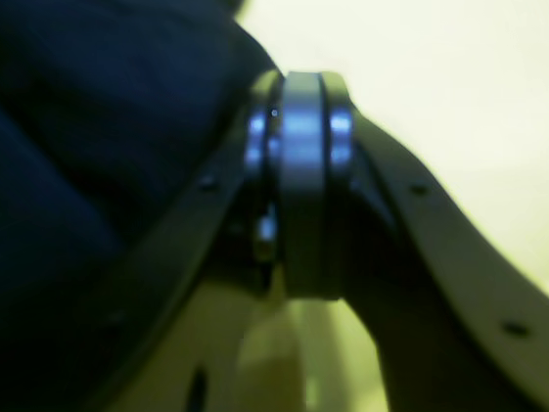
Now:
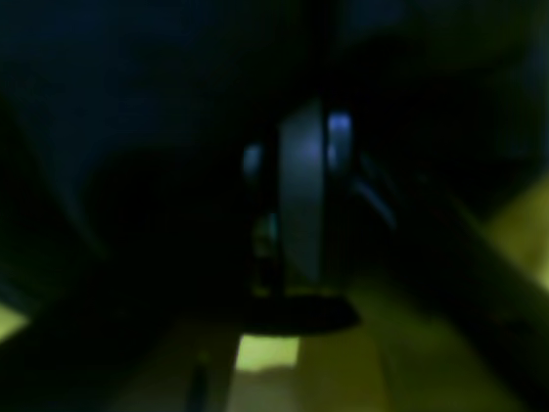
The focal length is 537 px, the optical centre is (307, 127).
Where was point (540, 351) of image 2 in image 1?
on the gripper
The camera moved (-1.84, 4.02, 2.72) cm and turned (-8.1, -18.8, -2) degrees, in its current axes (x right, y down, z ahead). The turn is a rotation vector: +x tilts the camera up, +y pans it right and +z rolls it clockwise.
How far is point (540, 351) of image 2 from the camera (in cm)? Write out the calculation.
Match in image 1: it moves with the camera, so can't triangulate
Depth ≈ 5.3 cm
